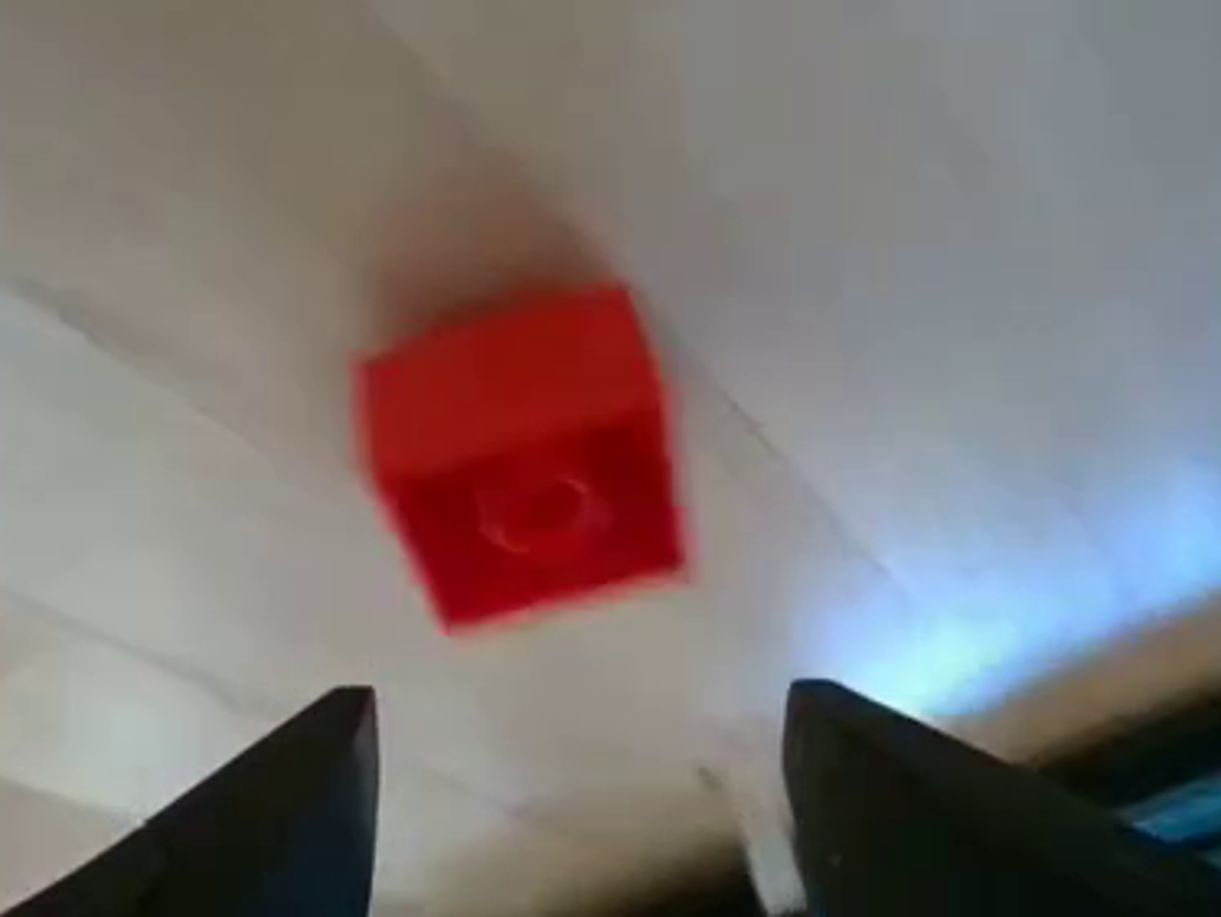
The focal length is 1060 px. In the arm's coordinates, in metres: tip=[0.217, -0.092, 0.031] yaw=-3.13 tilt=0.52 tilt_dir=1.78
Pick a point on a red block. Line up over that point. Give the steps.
Red block: pixel (517, 442)
Going straight down, the gripper lands at: (535, 558)
Offset right in the image ≈ -0.004 m
Offset up in the image ≈ 0.019 m
Image right, in the arm's axes = (cos(yaw), sin(yaw)) = (cos(-3.13), sin(-3.13)) = (-1.000, -0.012)
Image up, in the arm's axes = (-sin(yaw), cos(yaw)) = (0.012, -1.000)
Move = offset right × image right + offset up × image up = -0.004 × (-1.000, -0.012) + 0.019 × (0.012, -1.000) = (0.004, -0.019) m
Target = tip + move = (0.217, -0.092) + (0.004, -0.019) = (0.221, -0.111) m
Distance to move = √(0.004² + (-0.019)²) = 0.019 m
Lined up before moving (within 0.02 m)? 0.019 < 0.02, so yes
